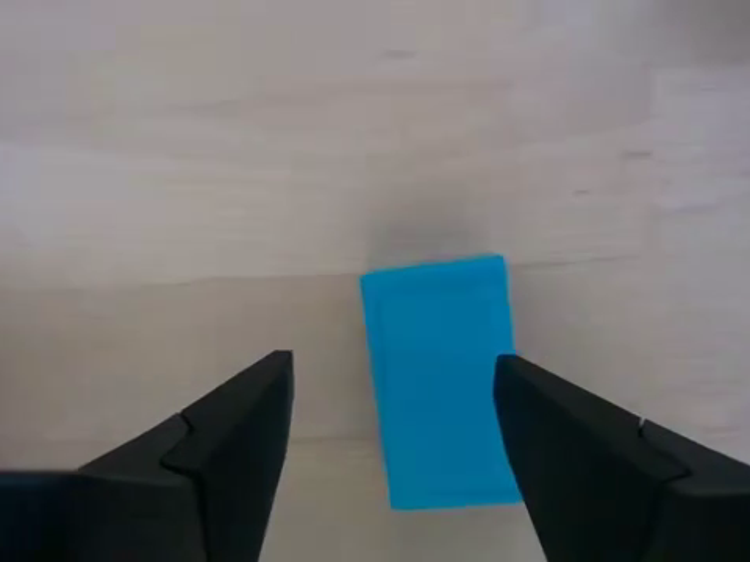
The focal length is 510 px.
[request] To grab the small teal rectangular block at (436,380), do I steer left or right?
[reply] right
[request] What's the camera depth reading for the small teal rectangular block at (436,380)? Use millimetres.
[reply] about 123 millimetres
